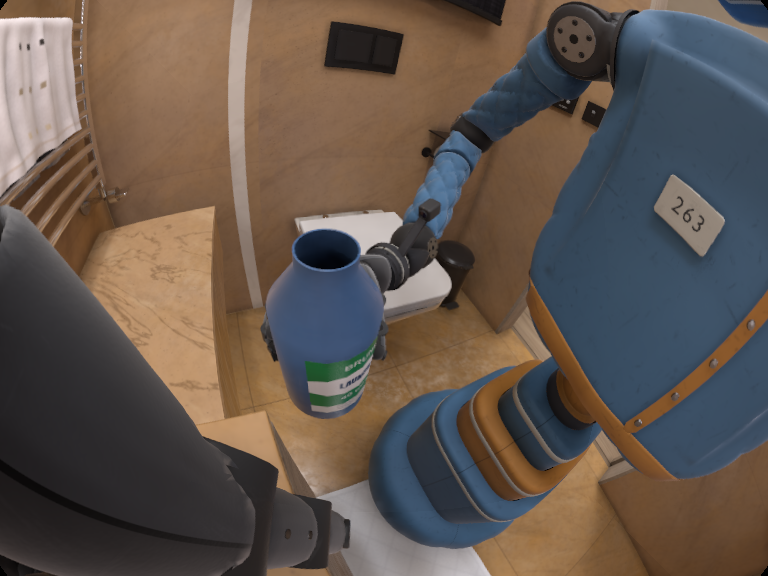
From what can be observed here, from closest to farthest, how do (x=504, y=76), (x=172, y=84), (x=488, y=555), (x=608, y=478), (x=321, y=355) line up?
1. (x=321, y=355)
2. (x=504, y=76)
3. (x=172, y=84)
4. (x=488, y=555)
5. (x=608, y=478)

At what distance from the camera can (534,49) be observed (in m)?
0.244

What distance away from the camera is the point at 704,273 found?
127 mm

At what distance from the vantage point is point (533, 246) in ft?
3.604

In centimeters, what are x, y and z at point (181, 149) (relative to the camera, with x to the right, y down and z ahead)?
(-60.9, -41.7, 63.7)

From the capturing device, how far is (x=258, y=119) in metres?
0.698

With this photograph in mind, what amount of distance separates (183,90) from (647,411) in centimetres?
111.3

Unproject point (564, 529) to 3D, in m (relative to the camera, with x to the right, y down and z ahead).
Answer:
(0.728, 0.975, 0.690)

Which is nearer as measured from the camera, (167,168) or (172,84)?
(172,84)

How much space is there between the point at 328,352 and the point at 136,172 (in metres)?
0.928

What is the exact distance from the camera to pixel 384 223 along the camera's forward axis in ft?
3.286

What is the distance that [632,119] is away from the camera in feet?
0.516

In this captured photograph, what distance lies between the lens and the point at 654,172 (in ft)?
0.517

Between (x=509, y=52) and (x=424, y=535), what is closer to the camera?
(x=424, y=535)

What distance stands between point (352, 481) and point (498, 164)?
4.657ft

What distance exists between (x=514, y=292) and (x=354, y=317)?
4.043ft

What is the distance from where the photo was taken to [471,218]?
4.622ft

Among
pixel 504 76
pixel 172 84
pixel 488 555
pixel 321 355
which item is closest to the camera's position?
pixel 321 355

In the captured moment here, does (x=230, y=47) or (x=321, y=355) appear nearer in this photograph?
(x=321, y=355)

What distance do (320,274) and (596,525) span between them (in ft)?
4.953

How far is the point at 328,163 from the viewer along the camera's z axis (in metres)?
0.916

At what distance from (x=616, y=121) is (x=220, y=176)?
3.206ft

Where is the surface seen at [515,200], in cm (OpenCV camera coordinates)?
(58.0, -38.6, 113.0)
